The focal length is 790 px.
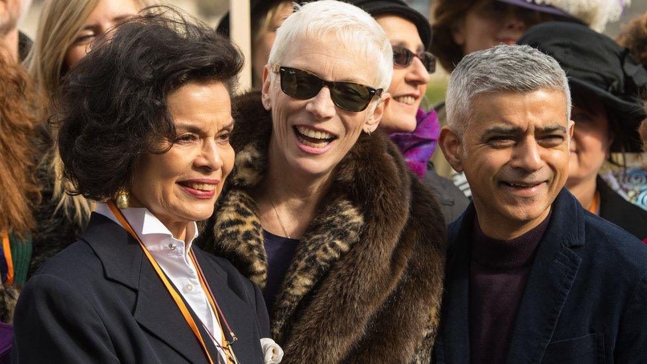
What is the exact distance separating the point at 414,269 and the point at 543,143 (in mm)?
696

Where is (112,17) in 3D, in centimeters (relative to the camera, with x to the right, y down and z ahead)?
(-102, -79, 382)

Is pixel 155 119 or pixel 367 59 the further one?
pixel 367 59

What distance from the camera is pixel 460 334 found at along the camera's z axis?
9.64ft

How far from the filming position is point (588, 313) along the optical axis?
2717mm

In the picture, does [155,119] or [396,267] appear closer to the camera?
[155,119]

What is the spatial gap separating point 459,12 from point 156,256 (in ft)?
11.3

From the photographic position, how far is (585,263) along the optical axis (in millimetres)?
2809

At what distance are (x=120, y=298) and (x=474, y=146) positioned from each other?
142cm

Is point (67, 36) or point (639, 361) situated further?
point (67, 36)

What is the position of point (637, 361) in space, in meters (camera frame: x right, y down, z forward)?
(1.04, 0.60, 2.62)

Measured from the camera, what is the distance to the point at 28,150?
3.50 m

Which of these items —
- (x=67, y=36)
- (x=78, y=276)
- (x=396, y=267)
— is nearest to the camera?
(x=78, y=276)

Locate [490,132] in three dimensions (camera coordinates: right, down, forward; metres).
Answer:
(0.61, -0.18, 2.90)

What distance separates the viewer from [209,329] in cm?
250

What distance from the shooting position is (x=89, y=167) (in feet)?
7.86

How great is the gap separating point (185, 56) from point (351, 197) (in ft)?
3.63

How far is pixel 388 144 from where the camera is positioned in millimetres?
3457

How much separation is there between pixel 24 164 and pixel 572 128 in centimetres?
228

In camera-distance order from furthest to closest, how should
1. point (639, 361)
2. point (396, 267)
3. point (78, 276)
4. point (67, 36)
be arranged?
1. point (67, 36)
2. point (396, 267)
3. point (639, 361)
4. point (78, 276)

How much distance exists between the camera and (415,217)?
10.6 ft

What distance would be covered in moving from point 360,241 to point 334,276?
0.18 meters

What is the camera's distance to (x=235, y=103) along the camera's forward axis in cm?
306
